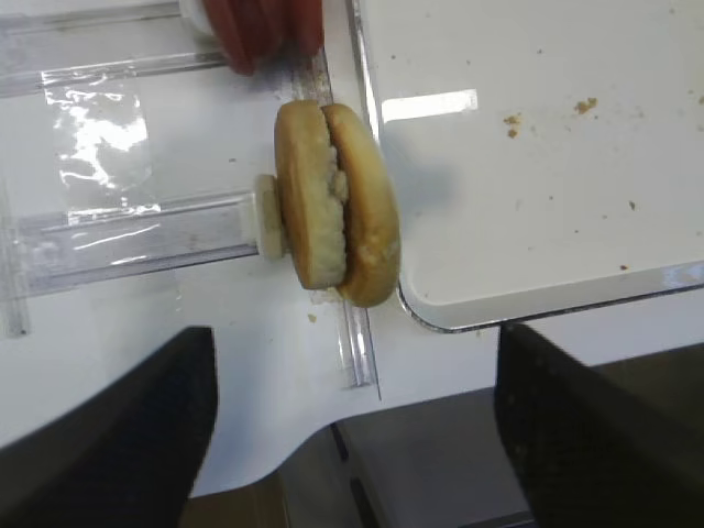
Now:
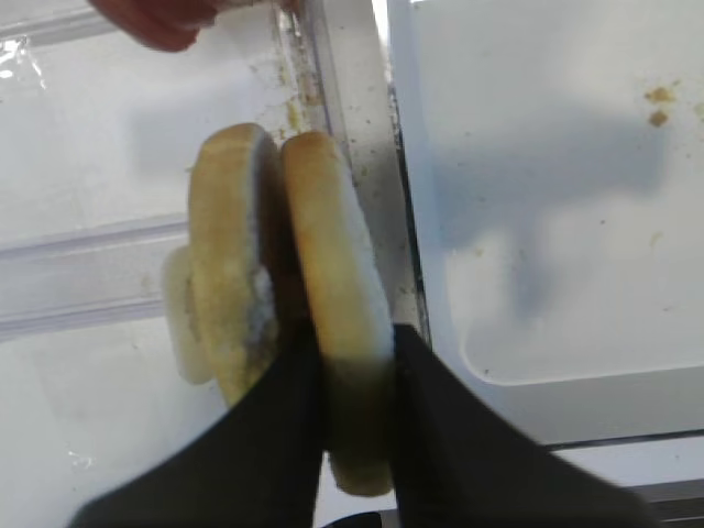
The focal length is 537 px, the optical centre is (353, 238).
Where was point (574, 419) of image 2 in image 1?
[484, 316]
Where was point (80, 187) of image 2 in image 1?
[152, 171]
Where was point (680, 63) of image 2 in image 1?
[520, 103]
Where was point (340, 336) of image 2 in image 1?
[376, 183]
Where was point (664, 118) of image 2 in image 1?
[515, 133]
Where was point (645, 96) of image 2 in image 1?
[504, 120]
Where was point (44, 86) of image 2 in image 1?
[138, 105]
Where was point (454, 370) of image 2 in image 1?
[406, 295]
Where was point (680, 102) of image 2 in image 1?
[522, 124]
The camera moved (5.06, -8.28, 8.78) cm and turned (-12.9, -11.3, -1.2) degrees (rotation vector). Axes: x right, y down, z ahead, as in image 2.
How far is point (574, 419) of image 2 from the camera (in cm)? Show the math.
Same point in image 1: (484, 316)
Lens distortion: small
Without the rotation = (484, 316) rotated by (12.9, 11.3, 1.2) degrees = (602, 199)
Shift in y = 199 - 419 = -220 px
Pixels from centre = 199 - 238 = -39 px
Depth = (focal length * move down - pixels from centre * move ahead) / shift = (537 * (-8.28) - (-39) * 8.78) / (-220) = (-4446.36 - (-342.42)) / (-220) = -4103.94 / (-220) = 18.7 cm
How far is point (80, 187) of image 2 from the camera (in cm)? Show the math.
Same point in image 1: (152, 171)
Lens distortion: small
Without the rotation = (152, 171) rotated by (12.9, 11.3, 1.2) degrees = (261, 46)
Shift in x = 261 - 80 = 181 px
Pixels from centre = 261 - 353 = -92 px
Depth = (focal length * move right - pixels from centre * move ahead) / shift = (537 * 5.06 - (-92) * 8.78) / 181 = (2717.22 - (-807.76)) / 181 = 3524.98 / 181 = 19.5 cm
